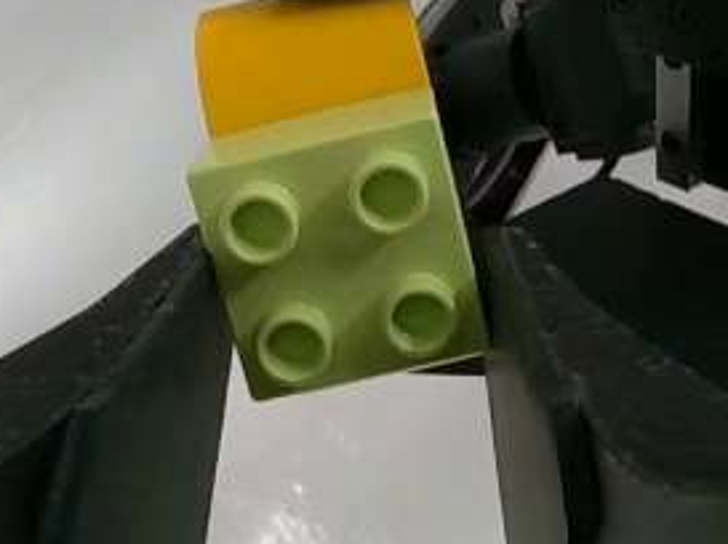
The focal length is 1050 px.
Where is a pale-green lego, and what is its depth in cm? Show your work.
Location: (329, 214)
Edges: (305, 118), (370, 377)
Apparent span = √((370 − 305)² + (377 − 118)²) = 267 px
Actual span ≈ 3.5 cm
Distance = focal length × actual span / apparent span = 1050 × 3.5 / 267 = 13.8 cm
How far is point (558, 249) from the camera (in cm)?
19.8
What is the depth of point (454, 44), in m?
0.580
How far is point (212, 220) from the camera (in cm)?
13.5
